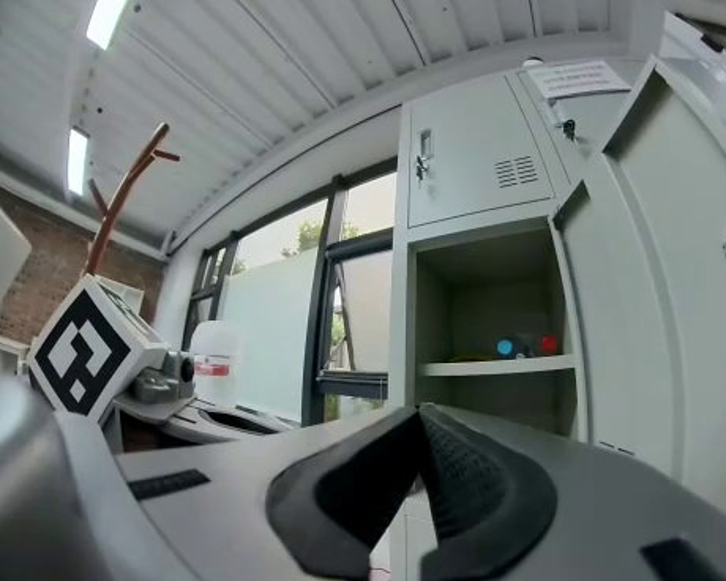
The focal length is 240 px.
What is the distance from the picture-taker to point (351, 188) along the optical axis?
5.913 ft

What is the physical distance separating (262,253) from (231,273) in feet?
2.030

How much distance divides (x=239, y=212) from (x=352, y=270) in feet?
5.409

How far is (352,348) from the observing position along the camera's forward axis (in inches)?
59.88

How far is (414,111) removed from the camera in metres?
0.522

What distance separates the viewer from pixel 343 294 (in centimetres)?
159.3

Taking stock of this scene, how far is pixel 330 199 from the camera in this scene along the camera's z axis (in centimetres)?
171.9

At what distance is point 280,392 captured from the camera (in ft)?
5.269

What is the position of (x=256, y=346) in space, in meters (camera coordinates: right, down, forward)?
(-0.868, 0.445, 1.904)

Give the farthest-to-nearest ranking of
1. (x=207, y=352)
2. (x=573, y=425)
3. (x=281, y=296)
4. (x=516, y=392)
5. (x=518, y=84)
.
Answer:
(x=281, y=296) > (x=207, y=352) > (x=516, y=392) > (x=518, y=84) > (x=573, y=425)

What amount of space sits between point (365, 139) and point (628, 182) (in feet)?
5.463

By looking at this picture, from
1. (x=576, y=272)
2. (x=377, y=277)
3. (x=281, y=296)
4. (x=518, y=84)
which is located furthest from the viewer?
(x=281, y=296)

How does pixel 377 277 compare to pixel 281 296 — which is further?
pixel 281 296

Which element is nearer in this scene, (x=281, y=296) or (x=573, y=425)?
(x=573, y=425)

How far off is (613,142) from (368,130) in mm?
1594

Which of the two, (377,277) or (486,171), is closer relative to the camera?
(486,171)

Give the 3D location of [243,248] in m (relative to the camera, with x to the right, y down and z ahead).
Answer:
(-1.342, -0.454, 2.625)

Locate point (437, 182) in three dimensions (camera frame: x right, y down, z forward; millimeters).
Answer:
(134, -206, 408)

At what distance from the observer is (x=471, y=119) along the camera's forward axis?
0.408 metres

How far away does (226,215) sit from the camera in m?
2.490

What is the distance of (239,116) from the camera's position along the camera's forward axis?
1.582 metres

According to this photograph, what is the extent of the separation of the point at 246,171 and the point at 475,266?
91.02 inches

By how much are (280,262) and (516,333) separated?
1850 millimetres
